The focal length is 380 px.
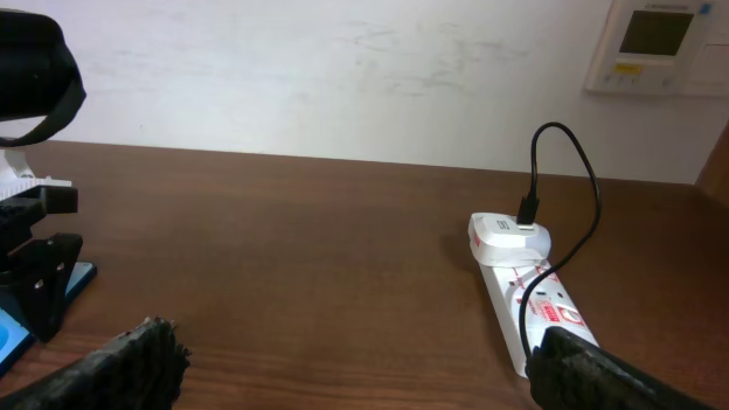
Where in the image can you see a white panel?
[655,41]

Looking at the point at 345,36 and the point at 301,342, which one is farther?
the point at 345,36

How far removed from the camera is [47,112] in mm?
263

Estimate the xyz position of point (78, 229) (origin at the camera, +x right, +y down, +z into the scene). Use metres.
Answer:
(-0.312, 0.027, 0.407)

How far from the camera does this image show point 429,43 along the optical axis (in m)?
0.538

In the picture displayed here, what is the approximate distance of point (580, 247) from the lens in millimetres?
446

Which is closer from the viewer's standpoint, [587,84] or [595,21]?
[595,21]

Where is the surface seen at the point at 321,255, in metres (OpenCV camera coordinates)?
(-0.045, 0.053, 0.399)

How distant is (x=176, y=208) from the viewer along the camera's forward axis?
1.502ft

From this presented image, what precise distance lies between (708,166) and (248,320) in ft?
2.434

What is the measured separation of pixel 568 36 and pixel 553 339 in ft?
1.881

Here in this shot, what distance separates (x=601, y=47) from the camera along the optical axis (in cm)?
53.2

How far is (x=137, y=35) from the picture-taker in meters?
0.535

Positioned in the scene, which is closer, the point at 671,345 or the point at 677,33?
the point at 671,345

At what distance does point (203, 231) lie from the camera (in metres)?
0.420

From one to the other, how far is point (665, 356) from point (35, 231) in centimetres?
61.4

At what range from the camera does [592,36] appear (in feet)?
1.746

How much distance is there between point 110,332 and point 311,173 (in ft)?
1.106
